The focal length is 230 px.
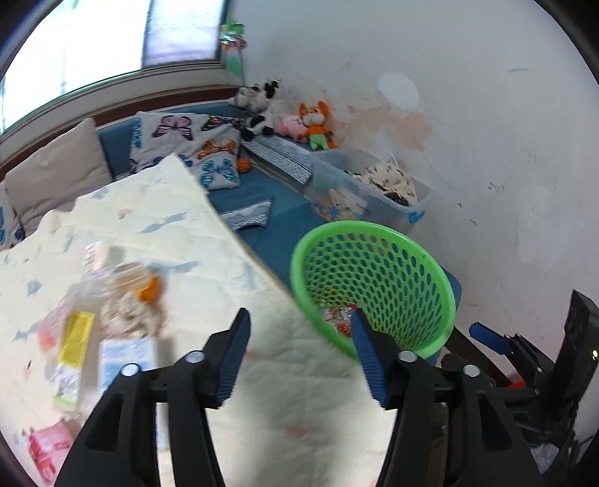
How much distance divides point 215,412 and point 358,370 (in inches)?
6.10

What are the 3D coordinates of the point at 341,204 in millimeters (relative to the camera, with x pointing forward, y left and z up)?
(819, -157, 184)

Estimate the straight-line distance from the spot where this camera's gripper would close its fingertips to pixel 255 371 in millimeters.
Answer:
123

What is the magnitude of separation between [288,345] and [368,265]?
0.285 m

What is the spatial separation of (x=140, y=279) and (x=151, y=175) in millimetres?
348

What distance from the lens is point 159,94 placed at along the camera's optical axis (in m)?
1.071

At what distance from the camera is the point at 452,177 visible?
0.703m

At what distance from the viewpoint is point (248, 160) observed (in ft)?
3.836

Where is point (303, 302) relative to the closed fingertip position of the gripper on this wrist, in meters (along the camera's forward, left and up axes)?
(0.141, -0.006, -0.022)

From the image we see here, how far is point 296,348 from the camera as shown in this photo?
0.773 feet

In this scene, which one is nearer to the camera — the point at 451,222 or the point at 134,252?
the point at 134,252

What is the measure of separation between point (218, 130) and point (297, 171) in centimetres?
49.3

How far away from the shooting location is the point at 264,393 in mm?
195

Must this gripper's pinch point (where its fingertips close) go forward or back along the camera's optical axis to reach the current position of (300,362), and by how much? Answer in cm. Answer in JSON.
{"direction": "forward", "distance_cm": 9.5}

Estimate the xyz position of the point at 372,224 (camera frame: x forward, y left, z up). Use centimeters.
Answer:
(41.7, -13.8, 5.8)

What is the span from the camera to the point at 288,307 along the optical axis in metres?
0.272

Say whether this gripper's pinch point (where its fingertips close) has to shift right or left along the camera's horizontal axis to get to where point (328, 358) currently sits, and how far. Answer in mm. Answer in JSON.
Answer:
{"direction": "right", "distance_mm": 32}

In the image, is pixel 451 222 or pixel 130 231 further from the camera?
pixel 451 222

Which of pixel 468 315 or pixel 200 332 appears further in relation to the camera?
pixel 468 315

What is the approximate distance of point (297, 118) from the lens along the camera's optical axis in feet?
3.414

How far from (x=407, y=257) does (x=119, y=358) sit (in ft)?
1.524

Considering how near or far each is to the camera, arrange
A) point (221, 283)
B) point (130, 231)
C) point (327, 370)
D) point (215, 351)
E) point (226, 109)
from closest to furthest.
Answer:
point (215, 351) < point (327, 370) < point (221, 283) < point (130, 231) < point (226, 109)

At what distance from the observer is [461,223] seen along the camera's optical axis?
2.434 feet

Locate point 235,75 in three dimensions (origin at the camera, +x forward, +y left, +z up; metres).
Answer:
(1.203, 0.444, 1.254)

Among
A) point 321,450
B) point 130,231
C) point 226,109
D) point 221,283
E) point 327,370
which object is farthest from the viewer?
point 226,109

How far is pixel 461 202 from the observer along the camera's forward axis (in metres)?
0.710

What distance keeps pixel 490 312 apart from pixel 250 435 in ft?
3.457
